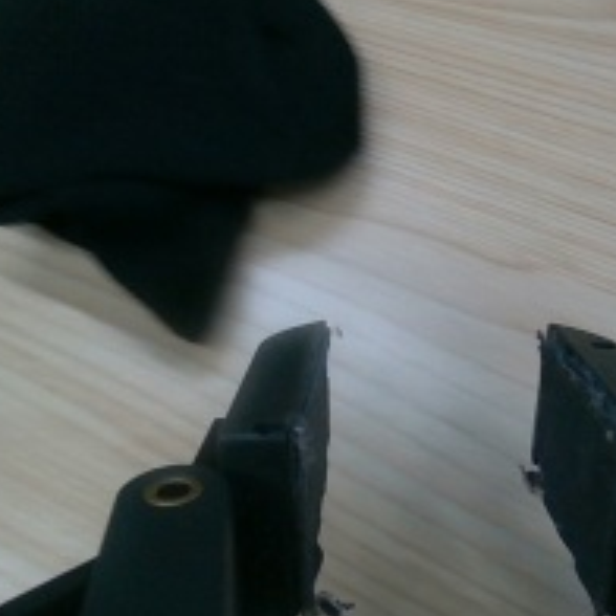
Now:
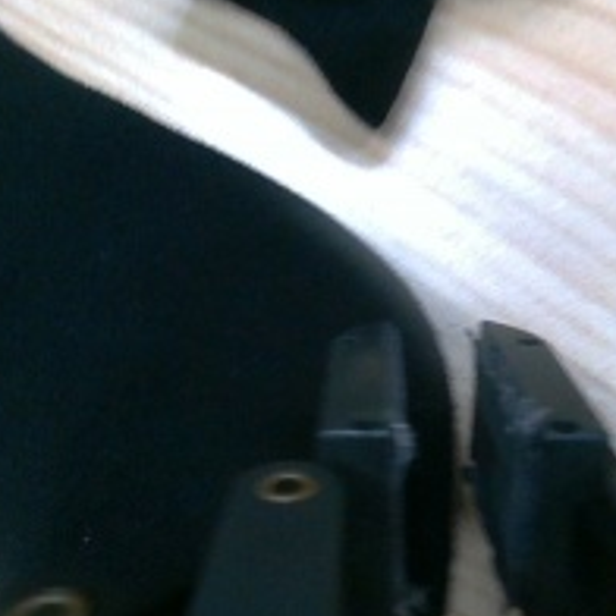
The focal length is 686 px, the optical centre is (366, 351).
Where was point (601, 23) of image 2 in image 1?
[386, 231]
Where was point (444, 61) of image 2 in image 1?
[253, 274]
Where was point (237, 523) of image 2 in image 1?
on the gripper
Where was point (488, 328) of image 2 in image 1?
on the gripper
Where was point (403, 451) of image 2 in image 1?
on the gripper
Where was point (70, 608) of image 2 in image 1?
on the gripper
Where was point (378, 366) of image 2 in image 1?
on the gripper
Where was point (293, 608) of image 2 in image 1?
on the gripper
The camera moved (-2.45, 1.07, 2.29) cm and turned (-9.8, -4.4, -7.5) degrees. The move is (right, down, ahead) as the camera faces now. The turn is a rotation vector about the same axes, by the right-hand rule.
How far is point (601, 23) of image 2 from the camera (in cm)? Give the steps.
In image 1: (386, 231)
Lens distortion: small
With the camera's turn undone = (386, 231) rotated by (9.8, 4.4, 7.5) degrees = (465, 112)
Shift in x = 465 - 601 = -136 px
Pixels from centre = 465 - 366 = 99 px
Depth = (focal length * move right - pixels from centre * move ahead) / shift = (686 * (-2.45) - 99 * 2.29) / (-136) = (-1680.7 - 226.71) / (-136) = -1907.41 / (-136) = 14.0 cm
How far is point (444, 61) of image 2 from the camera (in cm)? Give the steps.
In image 1: (253, 274)
Lens distortion: small
With the camera's turn undone = (253, 274) rotated by (9.8, 4.4, 7.5) degrees = (323, 142)
Shift in x = 323 - 444 = -121 px
Pixels from centre = 323 - 366 = -43 px
Depth = (focal length * move right - pixels from centre * move ahead) / shift = (686 * (-2.45) - (-43) * 2.29) / (-121) = (-1680.7 - (-98.47)) / (-121) = -1582.23 / (-121) = 13.1 cm
